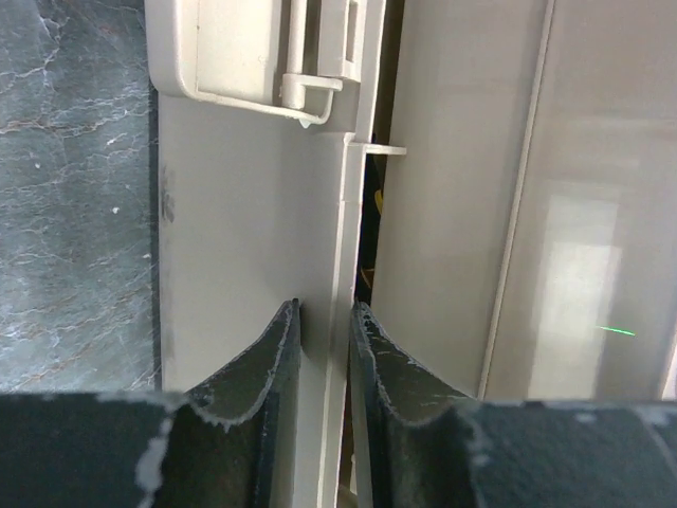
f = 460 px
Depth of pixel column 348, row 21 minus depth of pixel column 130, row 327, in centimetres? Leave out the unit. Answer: -8.6
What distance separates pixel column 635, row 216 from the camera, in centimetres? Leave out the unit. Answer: 12.6
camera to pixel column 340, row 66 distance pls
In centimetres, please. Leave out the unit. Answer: 11.5
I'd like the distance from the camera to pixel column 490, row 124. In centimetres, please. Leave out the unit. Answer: 14.1
